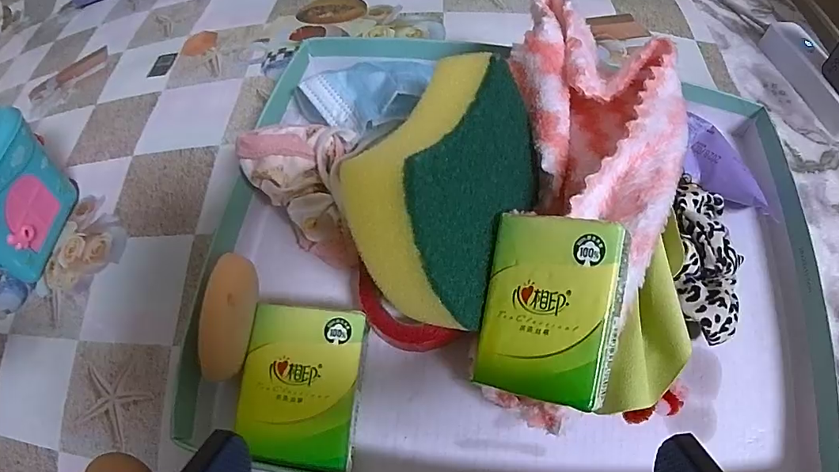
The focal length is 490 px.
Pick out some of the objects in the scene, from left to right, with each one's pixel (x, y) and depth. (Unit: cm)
1. tan oval soap: [229, 300]; 16.6 cm
2. blue face mask: [364, 98]; 22.5 cm
3. yellow green sponge: [422, 204]; 14.0 cm
4. green tissue pack: [548, 333]; 16.0 cm
5. leopard print scrunchie: [706, 282]; 20.2 cm

